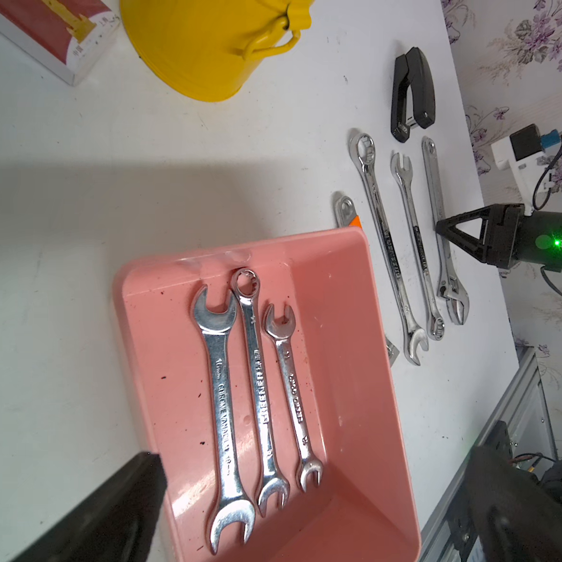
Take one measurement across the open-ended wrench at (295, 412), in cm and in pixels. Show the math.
Physical span: about 12.5 cm
Edges: (279, 323), (308, 478)
Span in pixels = sqrt((308 - 279)^2 + (478 - 323)^2) = 158 px
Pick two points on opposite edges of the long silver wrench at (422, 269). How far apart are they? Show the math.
Physical span: about 23.6 cm
Edges: (399, 153), (437, 340)
Span in pixels = sqrt((437 - 399)^2 + (340 - 153)^2) = 191 px
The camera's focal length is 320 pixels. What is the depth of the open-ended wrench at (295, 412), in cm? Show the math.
Distance from the camera = focal length * physical span / span in pixels = 320 * 12.5 / 158 = 25.3 cm
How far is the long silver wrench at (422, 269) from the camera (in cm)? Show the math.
Distance from the camera = focal length * physical span / span in pixels = 320 * 23.6 / 191 = 39.5 cm
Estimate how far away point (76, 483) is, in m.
0.178
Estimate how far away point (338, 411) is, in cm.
27.6
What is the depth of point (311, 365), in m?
0.286
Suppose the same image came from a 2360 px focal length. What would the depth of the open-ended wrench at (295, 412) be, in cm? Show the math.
Distance from the camera = focal length * physical span / span in pixels = 2360 * 12.5 / 158 = 186.7 cm
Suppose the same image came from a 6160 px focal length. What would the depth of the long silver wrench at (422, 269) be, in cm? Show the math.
Distance from the camera = focal length * physical span / span in pixels = 6160 * 23.6 / 191 = 761.1 cm
